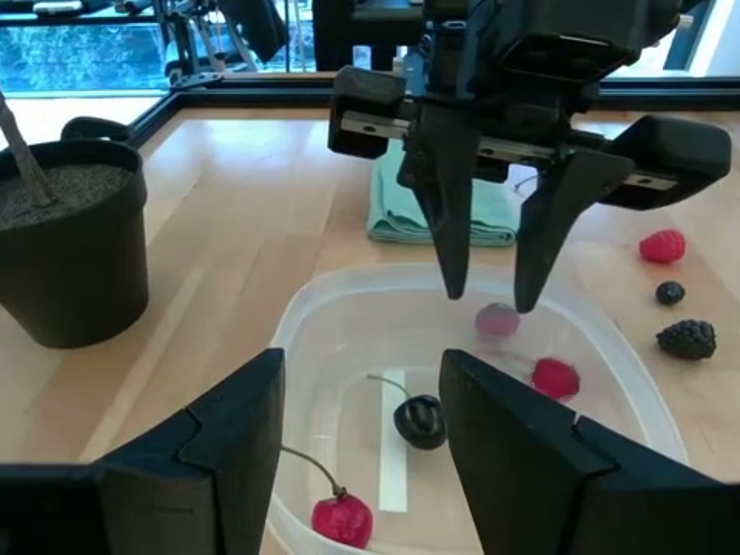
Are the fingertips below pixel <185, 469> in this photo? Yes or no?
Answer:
No.
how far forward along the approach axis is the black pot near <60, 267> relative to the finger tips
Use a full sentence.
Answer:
Moving straight along its axis, the tool tip reaches the level of the black pot near <60, 267> after 6.1 inches.
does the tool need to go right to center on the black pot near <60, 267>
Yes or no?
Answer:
No
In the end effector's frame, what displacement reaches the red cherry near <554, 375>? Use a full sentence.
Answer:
The hand-frame displacement from the fingertips to the red cherry near <554, 375> is 4.3 inches to the right, 3.0 inches down and 5.0 inches forward.
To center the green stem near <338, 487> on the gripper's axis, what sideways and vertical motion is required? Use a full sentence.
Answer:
The in-plane displacement from the gripper axis to the green stem near <338, 487> amounts to 0.1 inches to the left and 4.0 inches down.
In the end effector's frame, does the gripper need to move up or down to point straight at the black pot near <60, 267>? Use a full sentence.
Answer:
For pointing at the black pot near <60, 267>, the required vertical shift in the tool frame is down.
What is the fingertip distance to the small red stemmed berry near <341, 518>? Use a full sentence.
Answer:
The distance separating the small red stemmed berry near <341, 518> from the fingertips is 4.5 inches.
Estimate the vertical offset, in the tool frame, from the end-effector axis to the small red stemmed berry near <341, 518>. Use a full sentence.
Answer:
The up/down offset of the small red stemmed berry near <341, 518> from the tool axis, in the tool frame, is 3.9 inches down.
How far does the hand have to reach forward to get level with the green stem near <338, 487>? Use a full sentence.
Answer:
The fingertips would draw even with the green stem near <338, 487> after a forward move of 3.0 inches.
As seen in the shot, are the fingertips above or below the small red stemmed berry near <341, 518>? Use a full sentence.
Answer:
In the shot, the fingertips are above the small red stemmed berry near <341, 518>.
